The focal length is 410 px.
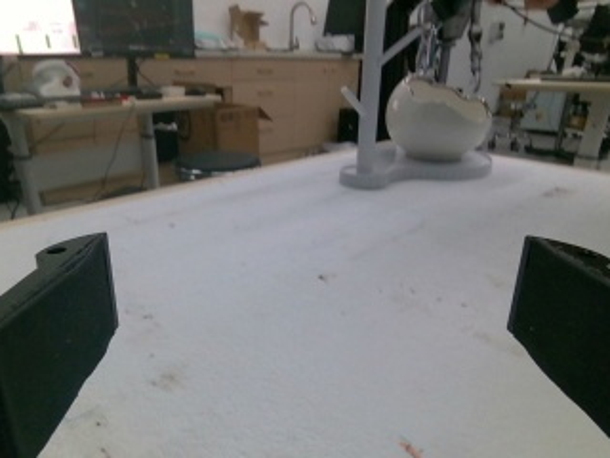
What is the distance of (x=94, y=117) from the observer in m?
1.294

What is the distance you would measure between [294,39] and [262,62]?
19.41 inches

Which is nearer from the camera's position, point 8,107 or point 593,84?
point 8,107

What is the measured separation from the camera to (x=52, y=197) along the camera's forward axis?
1.780 metres

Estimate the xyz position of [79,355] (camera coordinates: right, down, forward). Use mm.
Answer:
(-41, 23, 72)

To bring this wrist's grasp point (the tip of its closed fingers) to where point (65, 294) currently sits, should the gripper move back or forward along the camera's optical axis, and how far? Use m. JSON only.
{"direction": "back", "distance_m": 0.046}

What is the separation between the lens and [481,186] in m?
0.511

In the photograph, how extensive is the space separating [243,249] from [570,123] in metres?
4.027

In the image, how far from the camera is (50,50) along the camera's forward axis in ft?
4.767

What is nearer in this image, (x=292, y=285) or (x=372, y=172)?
(x=292, y=285)

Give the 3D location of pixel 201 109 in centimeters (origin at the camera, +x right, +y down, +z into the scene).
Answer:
(-56.7, -64.7, 219.6)

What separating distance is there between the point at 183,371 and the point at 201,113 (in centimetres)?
219.6

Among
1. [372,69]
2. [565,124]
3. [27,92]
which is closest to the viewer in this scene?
[372,69]

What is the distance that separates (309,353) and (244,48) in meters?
2.841

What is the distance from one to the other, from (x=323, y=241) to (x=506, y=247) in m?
0.145

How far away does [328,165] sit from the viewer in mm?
581

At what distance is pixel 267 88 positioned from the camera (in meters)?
2.876

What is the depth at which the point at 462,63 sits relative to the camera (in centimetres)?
342.0

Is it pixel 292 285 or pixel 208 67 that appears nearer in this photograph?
pixel 292 285

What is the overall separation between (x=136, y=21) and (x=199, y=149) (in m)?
0.779

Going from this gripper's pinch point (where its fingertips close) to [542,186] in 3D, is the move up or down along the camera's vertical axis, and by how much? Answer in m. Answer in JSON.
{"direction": "up", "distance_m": 0.058}

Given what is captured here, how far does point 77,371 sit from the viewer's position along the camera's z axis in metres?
0.070

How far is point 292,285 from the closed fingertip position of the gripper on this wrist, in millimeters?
154

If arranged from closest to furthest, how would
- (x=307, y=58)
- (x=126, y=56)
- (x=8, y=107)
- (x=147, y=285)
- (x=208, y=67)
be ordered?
(x=147, y=285) < (x=8, y=107) < (x=126, y=56) < (x=208, y=67) < (x=307, y=58)

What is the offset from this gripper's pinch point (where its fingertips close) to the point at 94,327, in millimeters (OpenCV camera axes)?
(-43, 13, -34)

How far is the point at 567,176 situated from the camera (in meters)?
0.575

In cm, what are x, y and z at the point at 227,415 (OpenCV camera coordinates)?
(-3.1, 7.4, 16.2)
